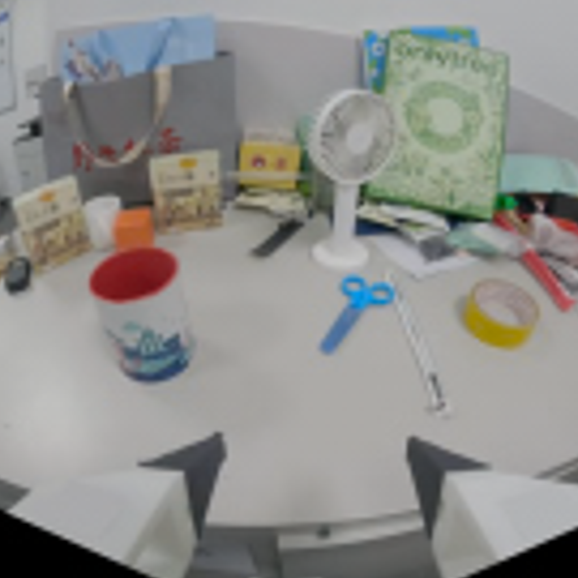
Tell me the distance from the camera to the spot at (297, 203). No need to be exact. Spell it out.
Fifty-eight centimetres.

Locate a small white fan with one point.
(344, 169)

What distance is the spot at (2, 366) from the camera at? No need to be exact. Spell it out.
Thirty-one centimetres.

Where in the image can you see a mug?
(147, 310)

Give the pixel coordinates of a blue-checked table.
Not visible.

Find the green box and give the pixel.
(438, 122)

